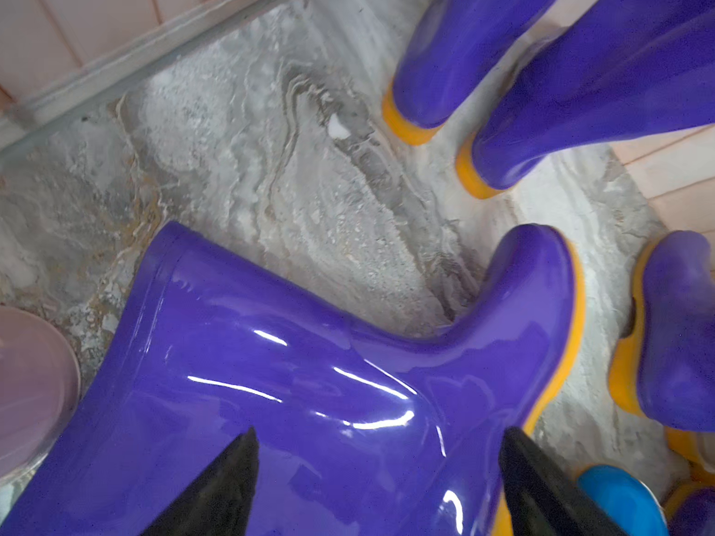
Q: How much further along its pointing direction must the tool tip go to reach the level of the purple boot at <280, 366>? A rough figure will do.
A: ~3 inches
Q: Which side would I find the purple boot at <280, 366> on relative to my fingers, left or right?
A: left
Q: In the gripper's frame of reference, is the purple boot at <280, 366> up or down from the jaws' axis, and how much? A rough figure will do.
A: 2 inches down
